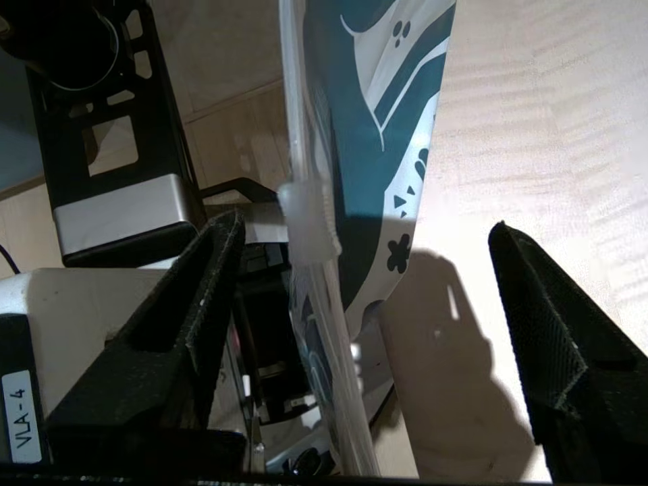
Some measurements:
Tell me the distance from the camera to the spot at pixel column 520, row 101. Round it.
around 26 cm

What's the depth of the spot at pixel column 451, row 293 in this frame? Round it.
around 26 cm

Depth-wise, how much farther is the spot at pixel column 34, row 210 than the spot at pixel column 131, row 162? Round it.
around 75 cm

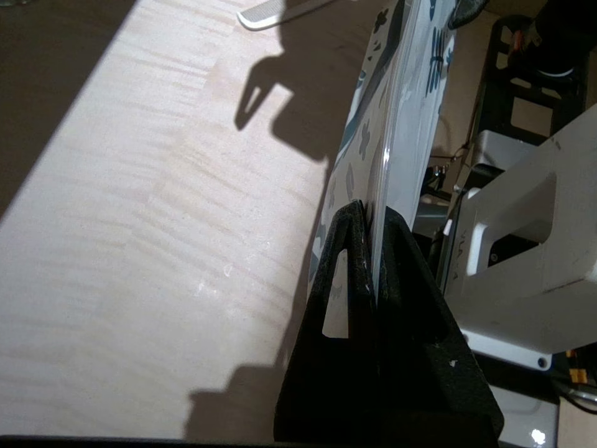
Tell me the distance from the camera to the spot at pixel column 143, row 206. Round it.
around 29 cm

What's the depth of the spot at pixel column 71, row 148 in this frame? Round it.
around 30 cm

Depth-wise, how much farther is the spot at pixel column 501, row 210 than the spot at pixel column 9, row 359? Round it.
around 14 cm

